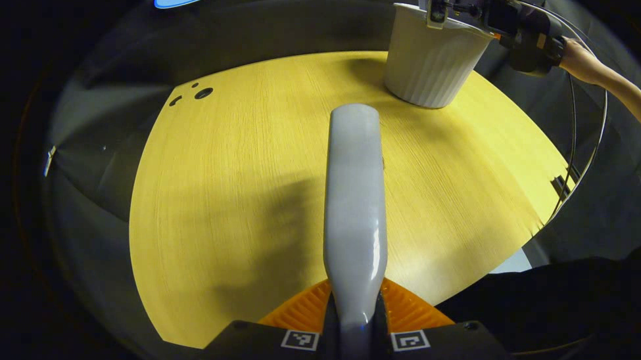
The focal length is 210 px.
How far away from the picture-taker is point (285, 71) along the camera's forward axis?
0.520 metres

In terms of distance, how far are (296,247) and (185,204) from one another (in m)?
0.216

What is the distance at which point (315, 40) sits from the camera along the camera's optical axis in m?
0.526

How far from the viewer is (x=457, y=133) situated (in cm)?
38.0

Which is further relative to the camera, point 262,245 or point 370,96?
point 370,96

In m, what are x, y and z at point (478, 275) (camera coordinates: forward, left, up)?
(0.222, -0.233, -0.169)

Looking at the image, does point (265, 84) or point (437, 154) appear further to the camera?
point (265, 84)

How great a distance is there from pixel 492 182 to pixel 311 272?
0.376 meters

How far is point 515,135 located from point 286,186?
24.09 inches

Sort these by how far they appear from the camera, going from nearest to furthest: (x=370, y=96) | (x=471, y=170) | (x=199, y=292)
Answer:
(x=199, y=292), (x=471, y=170), (x=370, y=96)

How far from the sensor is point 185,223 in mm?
295

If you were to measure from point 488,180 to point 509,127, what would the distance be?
0.960 ft

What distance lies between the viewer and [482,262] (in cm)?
23.3

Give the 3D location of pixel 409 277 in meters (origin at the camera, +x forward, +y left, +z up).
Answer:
(0.239, -0.116, -0.152)

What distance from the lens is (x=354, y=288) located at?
9.7 cm

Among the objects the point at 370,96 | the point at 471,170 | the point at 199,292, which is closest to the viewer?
the point at 199,292

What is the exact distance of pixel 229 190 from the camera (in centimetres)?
32.4

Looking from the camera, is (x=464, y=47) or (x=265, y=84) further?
(x=265, y=84)

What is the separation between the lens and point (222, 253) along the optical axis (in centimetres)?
26.8

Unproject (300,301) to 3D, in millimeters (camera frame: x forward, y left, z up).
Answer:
(104, 15, -80)

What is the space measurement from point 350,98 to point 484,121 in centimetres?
36.0

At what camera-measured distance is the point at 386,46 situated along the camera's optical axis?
0.581 meters

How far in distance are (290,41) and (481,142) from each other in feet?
2.046
